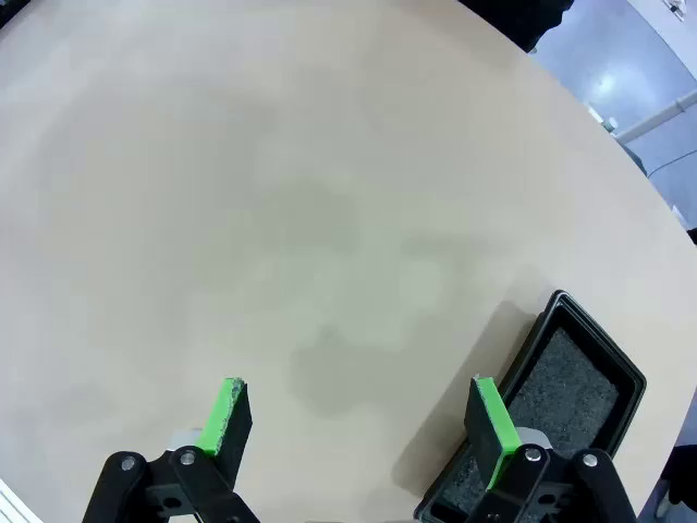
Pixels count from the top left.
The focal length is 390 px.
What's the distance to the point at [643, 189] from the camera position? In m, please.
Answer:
0.313 m, roughly.
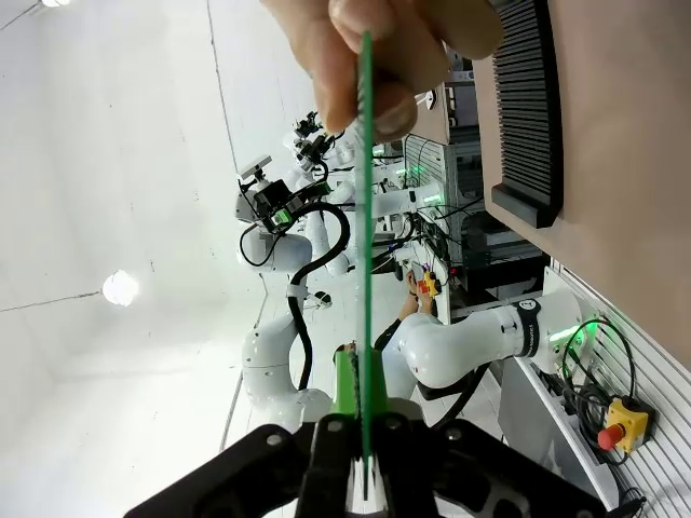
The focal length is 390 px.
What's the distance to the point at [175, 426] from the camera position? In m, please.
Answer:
3.214 m, roughly.
